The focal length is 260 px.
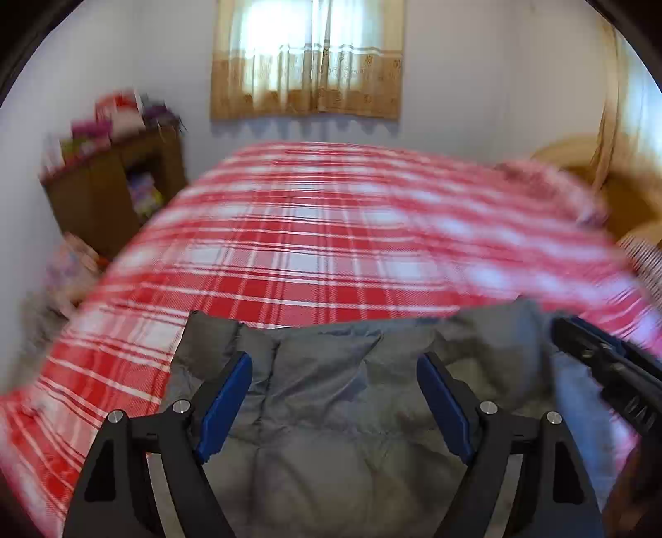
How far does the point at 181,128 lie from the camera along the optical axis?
1.444m

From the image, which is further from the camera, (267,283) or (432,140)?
(432,140)

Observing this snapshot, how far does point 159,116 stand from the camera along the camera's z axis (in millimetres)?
1192

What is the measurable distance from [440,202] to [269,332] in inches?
21.10

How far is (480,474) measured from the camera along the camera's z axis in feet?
0.134

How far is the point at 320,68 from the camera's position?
1231 mm

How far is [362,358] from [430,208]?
1.444ft

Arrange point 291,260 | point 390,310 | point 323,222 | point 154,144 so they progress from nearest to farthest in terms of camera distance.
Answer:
1. point 390,310
2. point 291,260
3. point 323,222
4. point 154,144

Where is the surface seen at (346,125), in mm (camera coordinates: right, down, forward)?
(92, -1142, 1556)

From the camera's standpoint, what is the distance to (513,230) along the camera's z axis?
0.512 m

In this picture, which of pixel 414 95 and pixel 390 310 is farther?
pixel 414 95

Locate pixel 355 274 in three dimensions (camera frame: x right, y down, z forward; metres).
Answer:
(0.030, -0.015, 0.351)

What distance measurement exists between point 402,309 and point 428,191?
0.472 meters

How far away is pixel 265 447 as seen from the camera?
0.562 feet

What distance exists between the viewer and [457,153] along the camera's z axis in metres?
1.640

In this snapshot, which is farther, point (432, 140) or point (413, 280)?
point (432, 140)

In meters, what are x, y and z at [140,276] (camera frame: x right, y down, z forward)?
(-0.312, -0.014, 0.323)

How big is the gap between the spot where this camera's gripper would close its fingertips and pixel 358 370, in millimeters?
109

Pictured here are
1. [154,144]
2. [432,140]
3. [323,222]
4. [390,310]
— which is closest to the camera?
[390,310]

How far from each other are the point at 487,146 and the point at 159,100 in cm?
266.3

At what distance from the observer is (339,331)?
0.859 feet

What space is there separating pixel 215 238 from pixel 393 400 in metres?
0.377

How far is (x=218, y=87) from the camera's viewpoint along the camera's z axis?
4.102ft

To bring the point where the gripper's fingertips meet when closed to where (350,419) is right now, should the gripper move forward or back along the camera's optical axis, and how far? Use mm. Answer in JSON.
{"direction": "forward", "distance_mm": 64}

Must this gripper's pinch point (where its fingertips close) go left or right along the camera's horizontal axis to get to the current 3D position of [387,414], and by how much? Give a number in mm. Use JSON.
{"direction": "right", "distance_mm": 48}

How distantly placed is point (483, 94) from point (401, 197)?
5.676 feet

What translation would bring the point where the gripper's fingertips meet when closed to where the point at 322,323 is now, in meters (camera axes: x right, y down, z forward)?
(-0.012, 0.009, 0.151)
